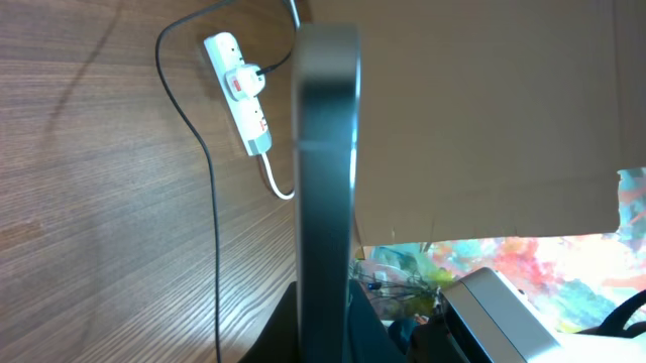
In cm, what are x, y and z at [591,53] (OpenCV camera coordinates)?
(58.3, -28.0, 70.4)

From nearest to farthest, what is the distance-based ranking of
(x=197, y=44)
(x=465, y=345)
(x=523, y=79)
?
(x=465, y=345)
(x=197, y=44)
(x=523, y=79)

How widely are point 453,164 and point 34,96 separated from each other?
0.84 m

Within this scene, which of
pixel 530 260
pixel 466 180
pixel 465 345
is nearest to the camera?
pixel 465 345

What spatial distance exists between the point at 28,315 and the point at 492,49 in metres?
0.92

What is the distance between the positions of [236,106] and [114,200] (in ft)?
0.83

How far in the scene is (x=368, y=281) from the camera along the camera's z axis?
2718 millimetres

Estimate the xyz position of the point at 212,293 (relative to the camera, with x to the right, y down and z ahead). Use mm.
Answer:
(-162, 162, 475)

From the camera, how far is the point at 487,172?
848 millimetres

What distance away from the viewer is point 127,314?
361 millimetres

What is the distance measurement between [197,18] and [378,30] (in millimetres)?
500

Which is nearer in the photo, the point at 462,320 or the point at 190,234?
the point at 462,320

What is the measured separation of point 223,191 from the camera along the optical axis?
20.48 inches

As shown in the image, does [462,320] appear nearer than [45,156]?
Yes

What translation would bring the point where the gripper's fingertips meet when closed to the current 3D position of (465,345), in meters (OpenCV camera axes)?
(0.072, 0.047, 0.066)

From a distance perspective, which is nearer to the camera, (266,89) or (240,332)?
(240,332)

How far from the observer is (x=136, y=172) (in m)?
0.39

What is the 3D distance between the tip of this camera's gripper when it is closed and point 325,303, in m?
0.04

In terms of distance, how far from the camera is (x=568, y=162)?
2.555 ft

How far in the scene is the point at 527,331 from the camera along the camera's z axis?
0.370 ft

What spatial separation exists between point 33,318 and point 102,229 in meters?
0.09

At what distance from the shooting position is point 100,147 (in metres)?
0.36

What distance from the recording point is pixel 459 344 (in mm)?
168

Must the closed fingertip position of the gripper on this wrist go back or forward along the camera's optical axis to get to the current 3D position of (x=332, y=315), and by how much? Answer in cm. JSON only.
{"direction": "back", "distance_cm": 3.6}

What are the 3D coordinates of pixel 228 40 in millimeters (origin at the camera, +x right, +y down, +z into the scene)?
(-154, -230, 527)

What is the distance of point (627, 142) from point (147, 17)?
97.3cm

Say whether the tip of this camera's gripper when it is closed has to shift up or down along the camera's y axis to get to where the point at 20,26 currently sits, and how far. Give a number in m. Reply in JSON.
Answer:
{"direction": "up", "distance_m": 0.179}
